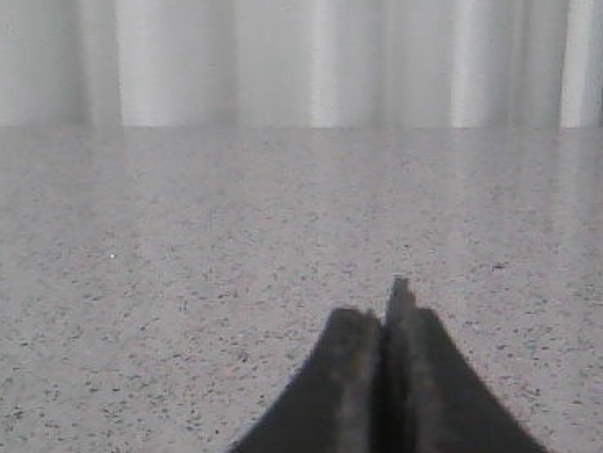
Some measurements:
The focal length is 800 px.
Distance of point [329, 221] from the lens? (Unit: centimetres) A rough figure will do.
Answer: 50 centimetres
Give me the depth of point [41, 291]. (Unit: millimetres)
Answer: 416 millimetres
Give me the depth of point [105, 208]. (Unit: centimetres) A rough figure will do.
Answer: 54 centimetres
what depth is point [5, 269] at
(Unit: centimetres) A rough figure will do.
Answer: 45 centimetres
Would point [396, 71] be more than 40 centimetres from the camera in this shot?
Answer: yes
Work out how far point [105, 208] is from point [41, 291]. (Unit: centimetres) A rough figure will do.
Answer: 13 centimetres
